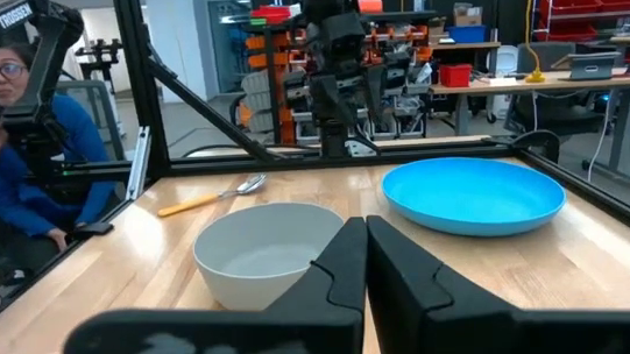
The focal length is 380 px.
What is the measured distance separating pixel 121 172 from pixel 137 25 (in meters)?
0.290

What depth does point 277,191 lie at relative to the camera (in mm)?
651

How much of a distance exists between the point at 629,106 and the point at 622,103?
0.057 m

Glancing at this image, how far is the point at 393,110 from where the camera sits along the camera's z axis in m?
2.269

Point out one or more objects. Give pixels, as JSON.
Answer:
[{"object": "person", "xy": [5, 147]}]

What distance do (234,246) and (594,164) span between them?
3.257 meters

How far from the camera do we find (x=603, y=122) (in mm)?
2715

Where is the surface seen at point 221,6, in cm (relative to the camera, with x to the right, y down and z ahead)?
(-119.1, -218.4, 478.0)

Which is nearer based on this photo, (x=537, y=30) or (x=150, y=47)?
(x=150, y=47)

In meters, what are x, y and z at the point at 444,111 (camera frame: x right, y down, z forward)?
(1.255, -0.639, 3.596)

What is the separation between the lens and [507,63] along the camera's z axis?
360.4 centimetres

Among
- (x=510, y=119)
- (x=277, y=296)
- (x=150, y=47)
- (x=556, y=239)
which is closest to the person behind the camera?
(x=277, y=296)

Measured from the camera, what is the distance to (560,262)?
15.66 inches

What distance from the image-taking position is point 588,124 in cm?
269.5

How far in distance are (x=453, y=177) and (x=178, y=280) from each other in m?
0.455

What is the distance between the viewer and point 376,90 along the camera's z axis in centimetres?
50.2

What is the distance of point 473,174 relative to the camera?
0.631 m

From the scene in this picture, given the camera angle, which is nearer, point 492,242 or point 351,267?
point 351,267
